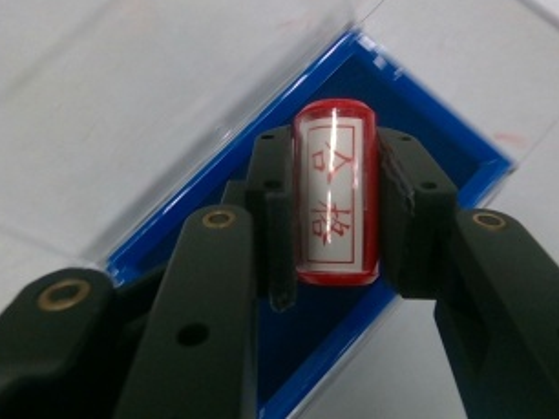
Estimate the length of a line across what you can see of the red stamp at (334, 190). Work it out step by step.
Actual span ≈ 4.8 cm
Endpoints: (334, 99), (334, 284)
Span in pixels = 284 − 99 = 185 px
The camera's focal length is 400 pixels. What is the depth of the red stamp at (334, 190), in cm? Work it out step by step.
Depth = focal length × actual span / span in pixels = 400 × 4.8 / 185 = 10.4 cm
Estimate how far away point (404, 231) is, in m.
0.085
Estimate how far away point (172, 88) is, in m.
0.172
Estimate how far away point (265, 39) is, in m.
0.176
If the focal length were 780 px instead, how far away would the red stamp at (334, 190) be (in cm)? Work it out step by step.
Depth = focal length × actual span / span in pixels = 780 × 4.8 / 185 = 20.2 cm
